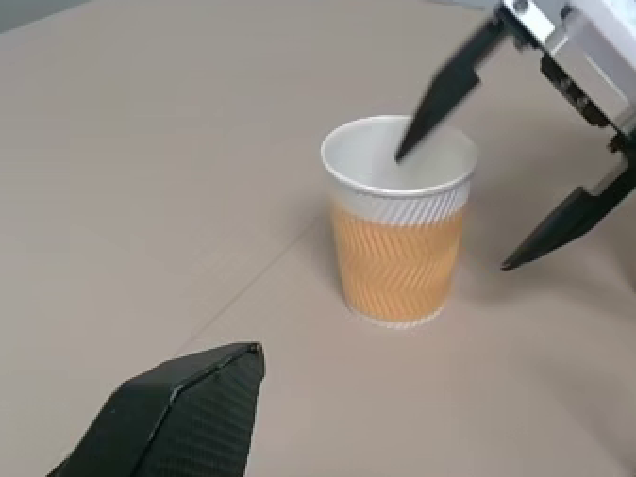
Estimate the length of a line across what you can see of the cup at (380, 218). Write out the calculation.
Real span ≈ 6.1 cm
Endpoints: (332, 208), (462, 235)
Apparent span = sqrt((462 - 332)^2 + (235 - 208)^2) = 133 px
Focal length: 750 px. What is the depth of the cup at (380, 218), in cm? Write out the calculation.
Distance from the camera = focal length * real span / apparent span = 750 * 6.1 / 133 = 34.4 cm
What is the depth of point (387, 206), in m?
0.319
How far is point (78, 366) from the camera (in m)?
0.334
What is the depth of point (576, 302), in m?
0.376
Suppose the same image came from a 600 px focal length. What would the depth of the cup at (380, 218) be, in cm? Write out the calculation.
Distance from the camera = focal length * real span / apparent span = 600 * 6.1 / 133 = 27.5 cm
